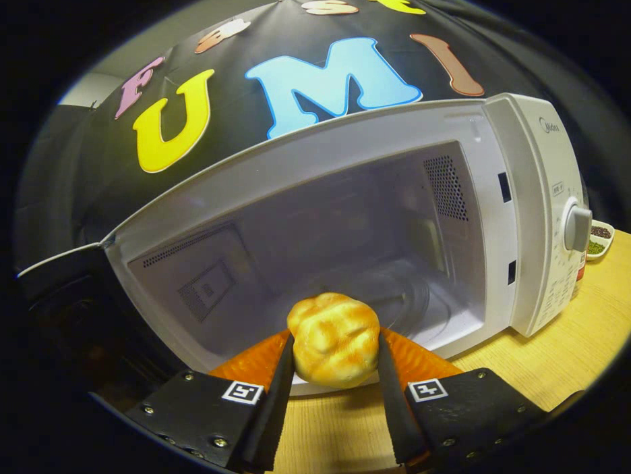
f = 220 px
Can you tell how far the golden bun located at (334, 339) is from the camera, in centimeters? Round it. I'd estimate 11 cm.
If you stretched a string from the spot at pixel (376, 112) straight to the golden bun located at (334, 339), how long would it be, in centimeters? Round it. Looks like 15 cm.
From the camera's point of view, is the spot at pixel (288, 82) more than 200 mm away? yep
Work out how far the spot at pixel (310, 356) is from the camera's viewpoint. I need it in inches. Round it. Approximately 4 in.
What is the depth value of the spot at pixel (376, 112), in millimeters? I'd say 105 mm.
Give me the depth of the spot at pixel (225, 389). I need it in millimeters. Approximately 60 mm.
